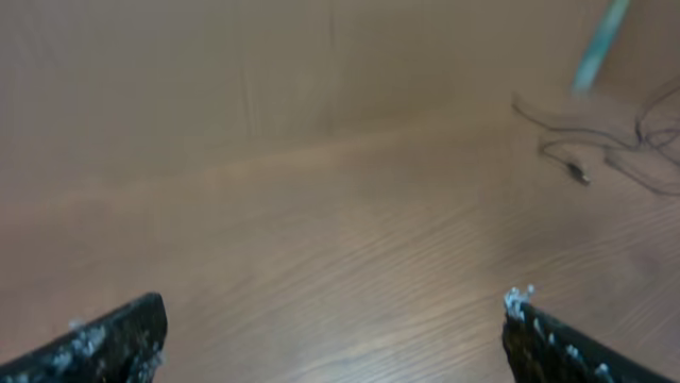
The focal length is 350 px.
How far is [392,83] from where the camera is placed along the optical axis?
636 mm

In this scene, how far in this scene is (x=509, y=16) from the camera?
671 mm

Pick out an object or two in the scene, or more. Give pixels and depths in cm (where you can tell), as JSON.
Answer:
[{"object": "table", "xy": [308, 232], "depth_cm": 43.7}, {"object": "cables", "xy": [627, 149]}]

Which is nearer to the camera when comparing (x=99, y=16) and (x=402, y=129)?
(x=99, y=16)

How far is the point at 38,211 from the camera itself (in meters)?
0.459

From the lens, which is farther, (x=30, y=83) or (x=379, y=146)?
(x=379, y=146)

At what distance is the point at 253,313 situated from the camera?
1.117 ft

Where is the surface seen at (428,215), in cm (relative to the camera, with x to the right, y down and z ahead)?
(11.9, 3.1, 47.1)

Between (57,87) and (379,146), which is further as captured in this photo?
(379,146)

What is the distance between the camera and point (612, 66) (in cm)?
84.1

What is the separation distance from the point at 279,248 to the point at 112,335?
13.57 inches

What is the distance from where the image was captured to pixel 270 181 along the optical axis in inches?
20.75

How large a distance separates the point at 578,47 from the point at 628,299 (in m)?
0.685

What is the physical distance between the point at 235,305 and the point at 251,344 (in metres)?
0.047

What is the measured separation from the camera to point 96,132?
470 millimetres

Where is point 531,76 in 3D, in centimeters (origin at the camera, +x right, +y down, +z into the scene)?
(43.9, -26.7, 78.8)

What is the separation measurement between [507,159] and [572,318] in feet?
1.059

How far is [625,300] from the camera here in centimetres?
36.3
